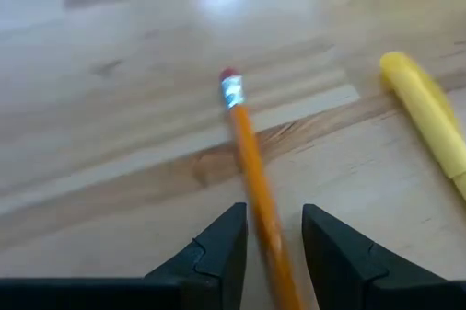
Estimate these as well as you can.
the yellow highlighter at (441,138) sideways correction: 58 mm to the right
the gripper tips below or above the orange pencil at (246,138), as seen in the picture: below
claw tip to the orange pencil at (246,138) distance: 33 mm
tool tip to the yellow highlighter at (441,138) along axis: 6 mm
